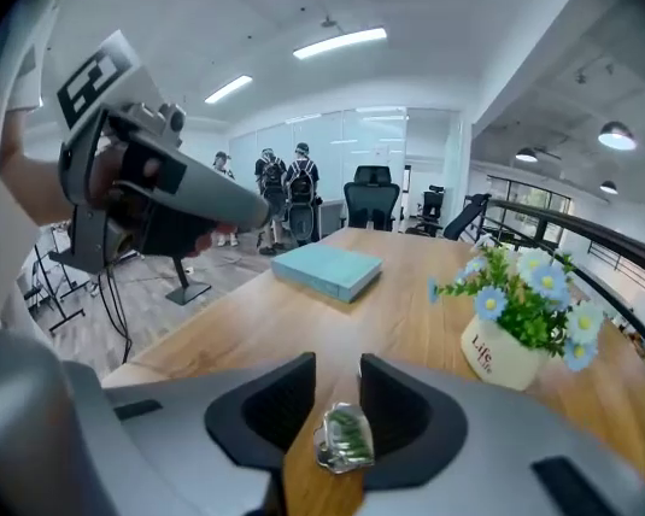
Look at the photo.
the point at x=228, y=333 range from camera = 273 millimeters
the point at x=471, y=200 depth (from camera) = 1595 millimeters
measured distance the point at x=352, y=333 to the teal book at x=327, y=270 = 163 millimeters
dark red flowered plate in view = nope
